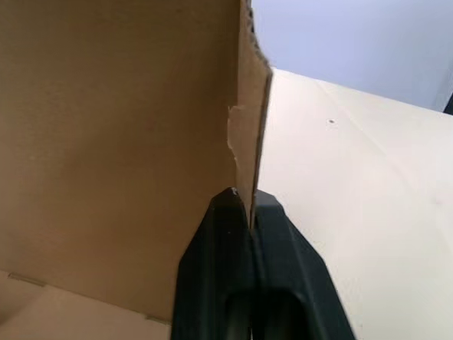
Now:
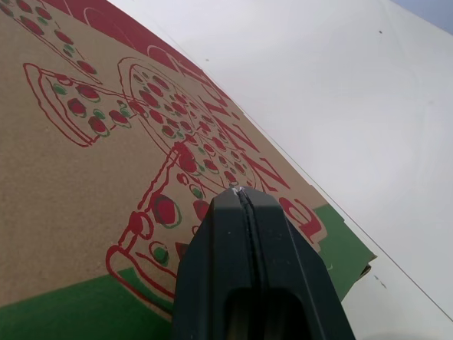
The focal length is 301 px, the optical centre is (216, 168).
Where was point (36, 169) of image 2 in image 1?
moved
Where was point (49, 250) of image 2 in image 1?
moved
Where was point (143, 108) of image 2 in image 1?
out of view
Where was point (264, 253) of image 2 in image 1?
on the gripper
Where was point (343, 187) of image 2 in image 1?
out of view
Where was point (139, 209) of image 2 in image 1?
moved
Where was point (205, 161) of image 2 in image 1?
out of view
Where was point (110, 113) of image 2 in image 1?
out of view
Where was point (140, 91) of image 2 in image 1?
out of view
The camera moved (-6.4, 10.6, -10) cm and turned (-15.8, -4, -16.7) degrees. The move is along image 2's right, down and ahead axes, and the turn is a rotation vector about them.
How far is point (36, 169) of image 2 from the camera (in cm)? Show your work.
In image 1: it moved, so can't triangulate
Depth by eye ~ 7.5 cm
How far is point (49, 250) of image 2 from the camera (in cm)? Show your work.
In image 1: it moved, so can't triangulate
Depth by eye ~ 6.5 cm
